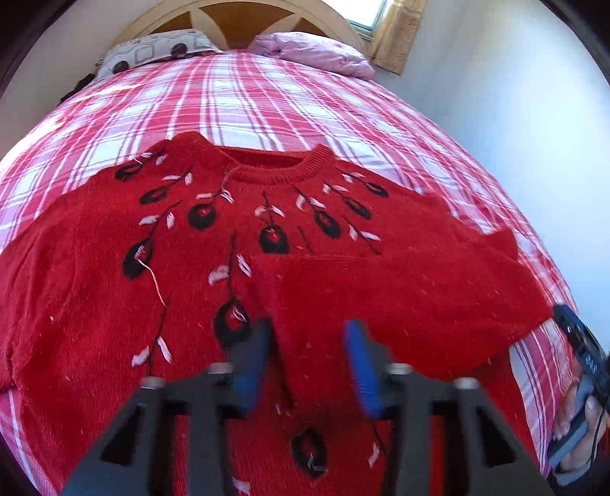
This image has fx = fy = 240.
What's the depth of the checked bedspread seen at (267, 99) in this frame (cm)? Just the number.
=> 34.8
Give the pixel coordinates of a red sweater.
=> (114, 275)
Distance of the point at (357, 76) from the lens (cm)? Just the number.
=> 90.1
Which of these two is further from the camera: the collar, the point at (196, 121)?
=> point at (196, 121)
how far away is the point at (218, 192) from the camera in this shot
Use cm. Just the number.
=> 16.6
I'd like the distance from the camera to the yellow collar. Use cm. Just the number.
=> not found
